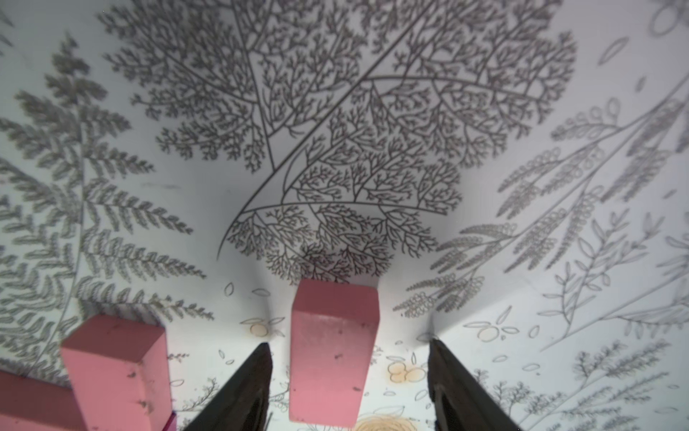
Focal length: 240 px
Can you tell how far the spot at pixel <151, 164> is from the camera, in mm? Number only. 74
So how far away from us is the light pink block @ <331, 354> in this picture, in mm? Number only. 84
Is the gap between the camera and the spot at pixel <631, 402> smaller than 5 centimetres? Nope.
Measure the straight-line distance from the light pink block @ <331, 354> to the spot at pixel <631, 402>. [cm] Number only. 15
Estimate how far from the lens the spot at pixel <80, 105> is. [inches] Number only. 3
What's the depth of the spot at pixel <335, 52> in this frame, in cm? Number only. 6
